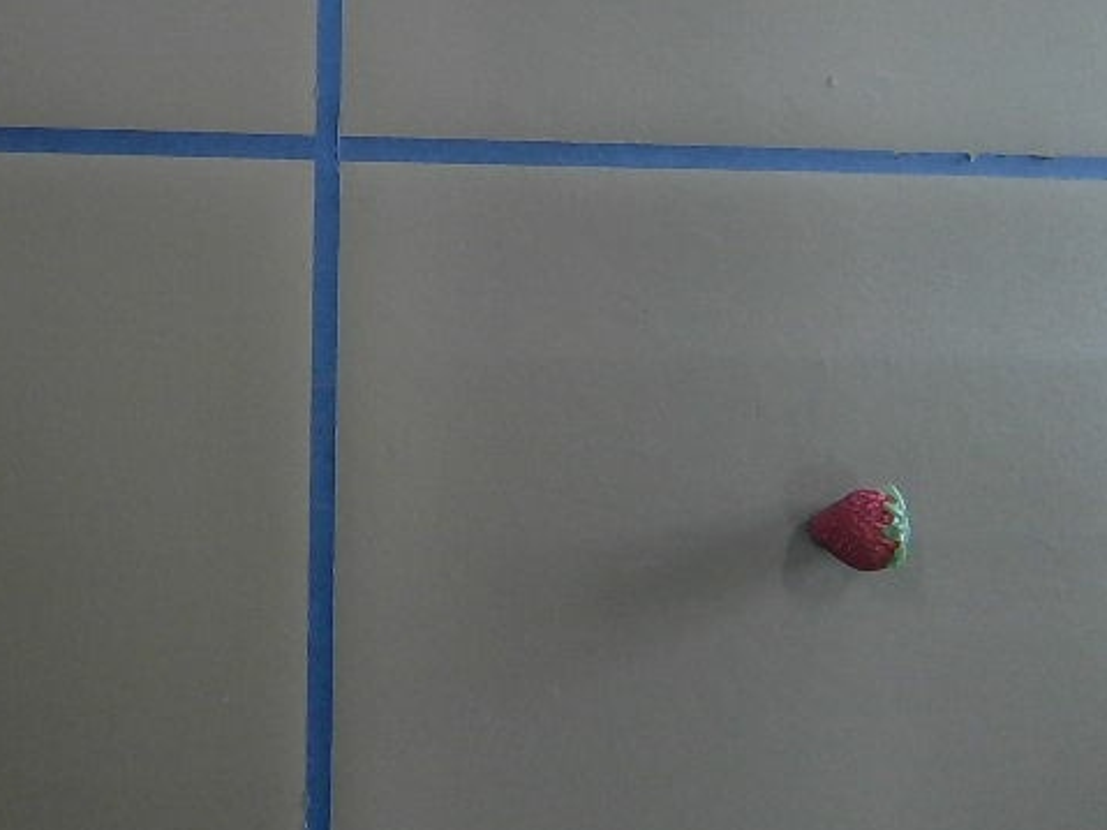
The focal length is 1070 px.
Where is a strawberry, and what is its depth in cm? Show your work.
Pixel: (863, 528)
Endpoints: (814, 540), (907, 522)
Size in the image = √((907 − 814)² + (540 − 522)²) = 95 px
True size ≈ 3.5 cm
Distance from the camera = focal length × true size ÷ size in the image = 1070 × 3.5 ÷ 95 = 39.4 cm
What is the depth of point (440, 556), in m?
0.423
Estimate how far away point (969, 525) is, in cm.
44.2
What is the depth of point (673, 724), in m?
0.428
